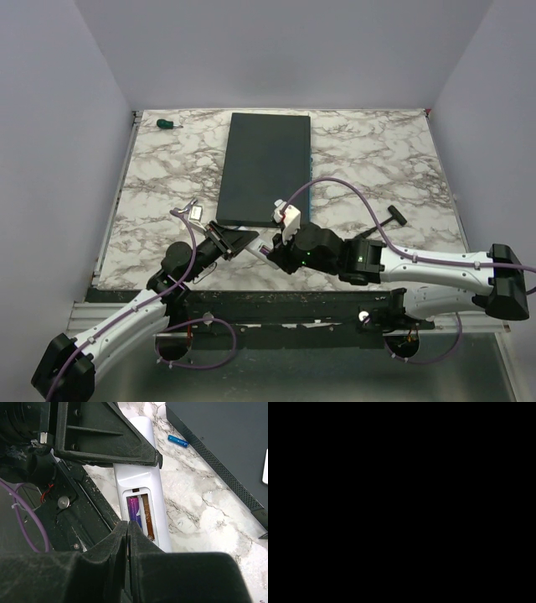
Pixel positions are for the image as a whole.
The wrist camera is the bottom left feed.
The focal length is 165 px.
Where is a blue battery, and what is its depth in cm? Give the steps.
Pixel: (178, 440)
Edge pixels: (167, 437), (187, 445)
Span in pixels = √((187 - 167)² + (445 - 437)²) = 22 px
Physical span ≈ 4.3 cm
Depth = focal length · physical span / span in pixels = 165 · 4.3 / 22 = 32.2 cm
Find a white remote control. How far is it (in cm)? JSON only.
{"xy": [142, 481], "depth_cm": 15.0}
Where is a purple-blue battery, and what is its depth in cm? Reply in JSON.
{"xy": [134, 510], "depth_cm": 15.4}
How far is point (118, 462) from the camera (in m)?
0.146
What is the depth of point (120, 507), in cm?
16.1
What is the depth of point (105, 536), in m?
0.336
